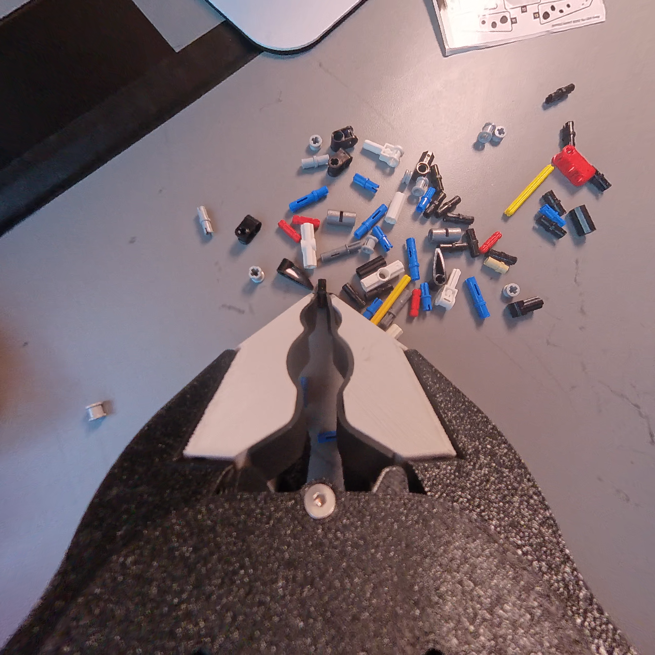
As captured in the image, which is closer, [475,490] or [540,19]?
[475,490]

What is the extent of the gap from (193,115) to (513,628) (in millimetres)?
237

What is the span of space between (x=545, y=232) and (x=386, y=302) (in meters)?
0.104

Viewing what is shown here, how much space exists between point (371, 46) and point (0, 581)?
357mm

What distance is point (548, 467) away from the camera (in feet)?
0.477

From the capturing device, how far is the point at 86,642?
37mm

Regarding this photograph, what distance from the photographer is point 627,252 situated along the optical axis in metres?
0.159

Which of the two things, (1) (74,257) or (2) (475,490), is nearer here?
(2) (475,490)

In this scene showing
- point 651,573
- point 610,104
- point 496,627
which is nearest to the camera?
point 496,627

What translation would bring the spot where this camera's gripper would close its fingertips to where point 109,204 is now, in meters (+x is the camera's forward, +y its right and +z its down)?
(0.006, -0.126, -0.057)

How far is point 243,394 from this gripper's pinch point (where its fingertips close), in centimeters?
8.4

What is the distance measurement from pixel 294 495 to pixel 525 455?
0.149m

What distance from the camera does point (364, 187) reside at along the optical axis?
0.158 metres

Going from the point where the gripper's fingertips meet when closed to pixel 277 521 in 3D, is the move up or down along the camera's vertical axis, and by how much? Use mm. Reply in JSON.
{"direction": "down", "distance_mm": 49}

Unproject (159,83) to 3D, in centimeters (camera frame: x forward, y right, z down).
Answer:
(16.7, -10.2, -14.8)

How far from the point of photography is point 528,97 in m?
0.168

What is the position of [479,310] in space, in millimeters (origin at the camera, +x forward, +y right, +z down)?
(152, 84, -9)

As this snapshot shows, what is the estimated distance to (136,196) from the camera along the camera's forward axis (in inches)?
6.26

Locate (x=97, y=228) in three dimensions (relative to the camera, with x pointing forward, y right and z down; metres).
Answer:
(0.157, -0.131, -0.057)

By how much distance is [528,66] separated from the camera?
0.171 meters

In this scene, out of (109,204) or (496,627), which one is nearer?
(496,627)

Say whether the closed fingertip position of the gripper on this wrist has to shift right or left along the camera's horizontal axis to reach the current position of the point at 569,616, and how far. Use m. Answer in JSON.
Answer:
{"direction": "right", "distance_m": 0.035}

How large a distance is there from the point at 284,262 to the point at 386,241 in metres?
0.058

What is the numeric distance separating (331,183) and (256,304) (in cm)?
8.4

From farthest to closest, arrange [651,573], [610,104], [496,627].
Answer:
[610,104] → [651,573] → [496,627]

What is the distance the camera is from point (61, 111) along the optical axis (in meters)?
0.163

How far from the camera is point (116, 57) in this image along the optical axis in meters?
0.168
